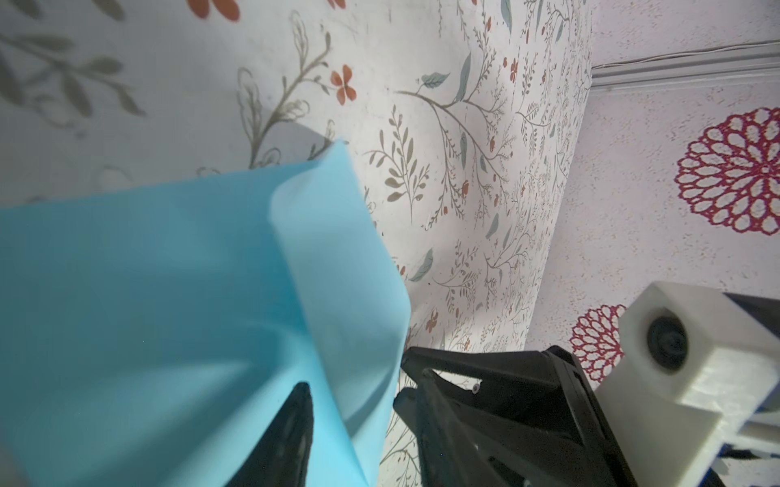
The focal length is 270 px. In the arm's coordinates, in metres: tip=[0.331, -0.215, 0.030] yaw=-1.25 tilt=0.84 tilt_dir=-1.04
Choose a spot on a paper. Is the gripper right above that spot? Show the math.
Paper: at (147, 295)
Spot straight below the gripper: (317, 361)
Offset right in the picture: about -0.046 m
Offset up in the picture: about 0.046 m
Picture right, in the arm's axes = (cos(yaw), sin(yaw)) = (cos(-1.25), sin(-1.25)) = (0.315, -0.949)
Picture up, in the arm's axes = (-sin(yaw), cos(yaw)) = (0.949, 0.315)
Move = offset right * picture right + offset up * picture up = -0.046 * (0.315, -0.949) + 0.046 * (0.949, 0.315) = (0.029, 0.058) m
New position = tip + move = (0.331, -0.215) + (0.029, 0.058) = (0.360, -0.157) m
Length of the move = sqrt(0.029^2 + 0.058^2) = 0.065 m
Lined up (within 0.02 m)? 0.065 >= 0.02, so no
